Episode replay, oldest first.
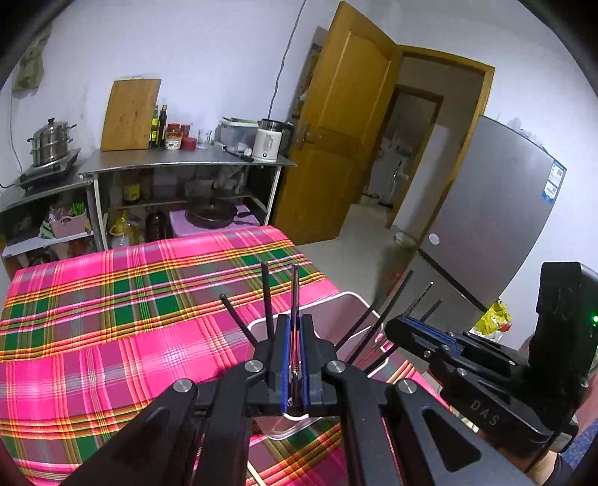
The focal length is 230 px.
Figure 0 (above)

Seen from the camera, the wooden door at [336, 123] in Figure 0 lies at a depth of 1367mm.
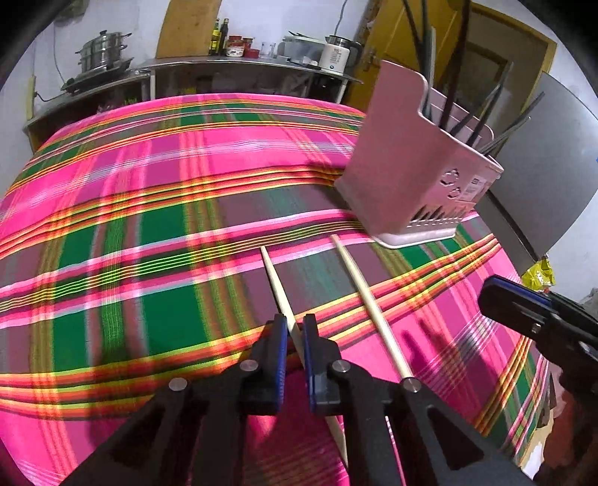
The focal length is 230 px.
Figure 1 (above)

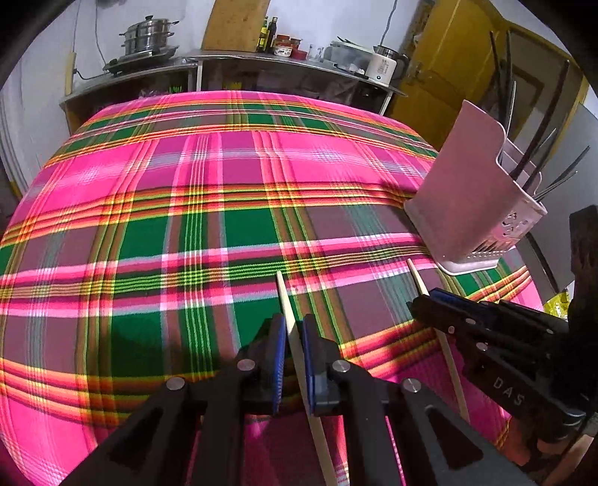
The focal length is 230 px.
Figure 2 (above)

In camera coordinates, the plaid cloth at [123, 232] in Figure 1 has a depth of 135mm.
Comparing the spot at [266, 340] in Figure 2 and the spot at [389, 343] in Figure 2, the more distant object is the spot at [389, 343] in Figure 2.
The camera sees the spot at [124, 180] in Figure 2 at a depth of 159mm.
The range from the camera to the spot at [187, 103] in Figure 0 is 1052mm.
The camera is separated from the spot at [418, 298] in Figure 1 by 163mm.
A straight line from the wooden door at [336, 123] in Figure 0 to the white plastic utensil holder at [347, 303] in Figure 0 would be 1492mm long.
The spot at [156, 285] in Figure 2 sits 121mm from the camera.
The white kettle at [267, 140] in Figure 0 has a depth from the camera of 1102mm.
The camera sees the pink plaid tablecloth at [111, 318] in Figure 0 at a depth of 276mm.
